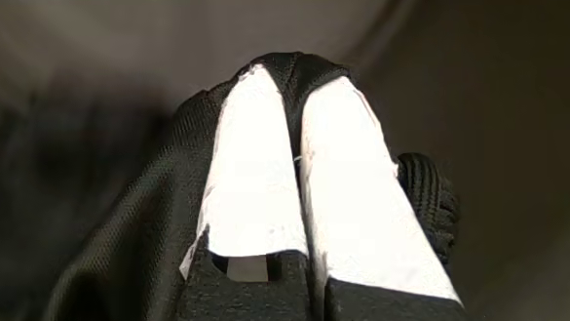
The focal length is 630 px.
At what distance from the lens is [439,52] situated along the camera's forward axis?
0.739 meters

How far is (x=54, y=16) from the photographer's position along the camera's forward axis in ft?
2.629

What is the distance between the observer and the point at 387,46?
0.788 metres

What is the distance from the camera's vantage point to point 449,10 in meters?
0.737

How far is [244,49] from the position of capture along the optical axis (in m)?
0.812
